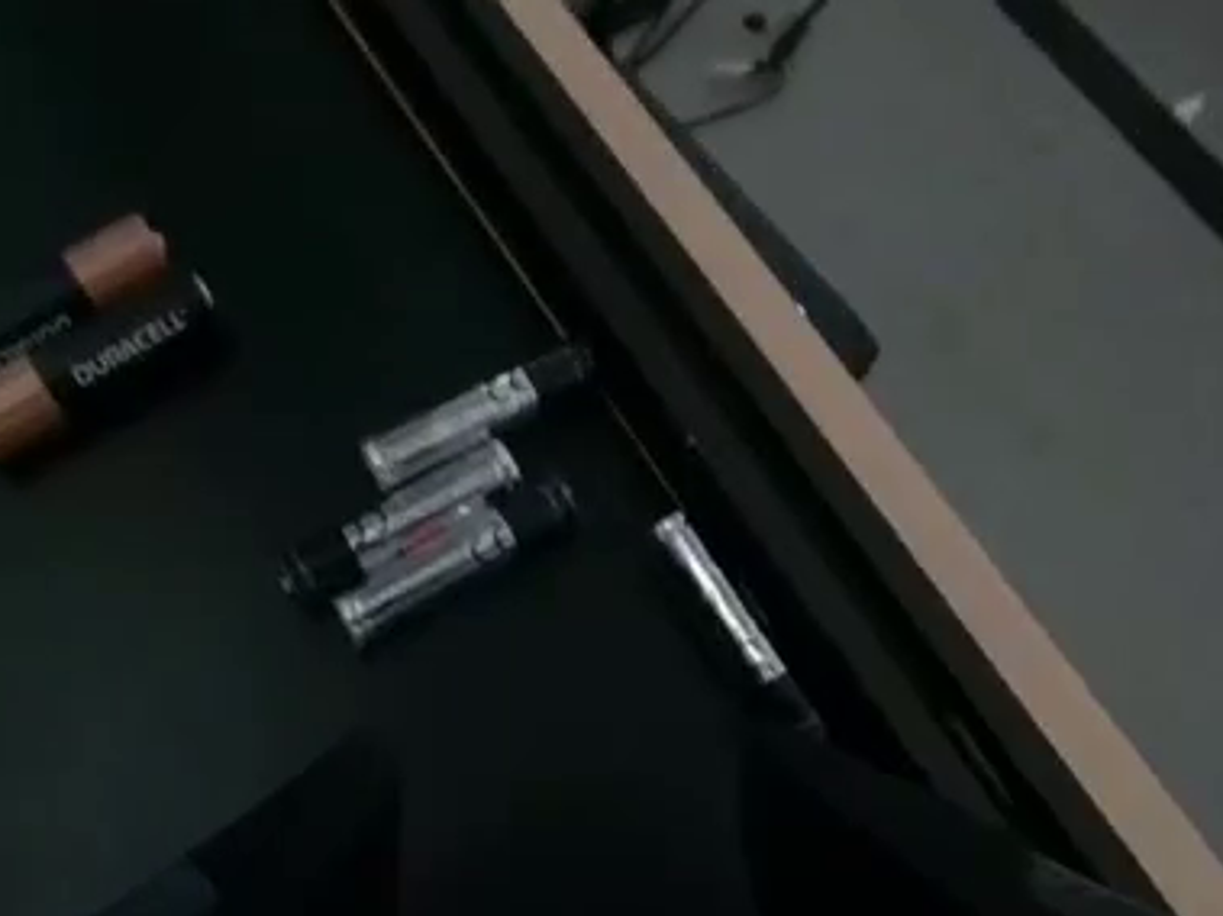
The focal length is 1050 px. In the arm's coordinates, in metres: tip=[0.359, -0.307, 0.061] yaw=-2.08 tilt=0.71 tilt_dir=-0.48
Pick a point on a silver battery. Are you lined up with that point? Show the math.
Silver battery: at (676, 537)
Going straight down, the gripper lands at: (543, 837)
Gap right in the image ≈ 0.022 m
Gap up in the image ≈ 0.048 m
Image right, in the arm's axes = (cos(yaw), sin(yaw)) = (cos(-2.08), sin(-2.08)) = (-0.487, -0.873)
Image up, in the arm's axes = (-sin(yaw), cos(yaw)) = (0.873, -0.487)
Move = gap right × image right + gap up × image up = 0.022 × (-0.487, -0.873) + 0.048 × (0.873, -0.487) = (0.031, -0.043) m
Goal = tip + move = (0.359, -0.307) + (0.031, -0.043) = (0.390, -0.350) m
Length of the move = √(0.031² + (-0.043)²) = 0.053 m
Lined up (within 0.02 m)? 0.053 ≥ 0.02, so no
